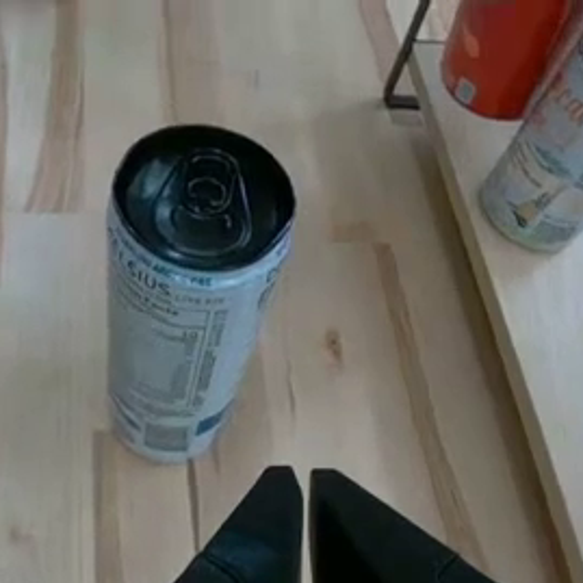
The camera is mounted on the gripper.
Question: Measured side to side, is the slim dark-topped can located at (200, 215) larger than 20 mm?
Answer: Yes.

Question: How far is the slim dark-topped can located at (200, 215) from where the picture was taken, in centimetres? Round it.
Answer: 21 cm.

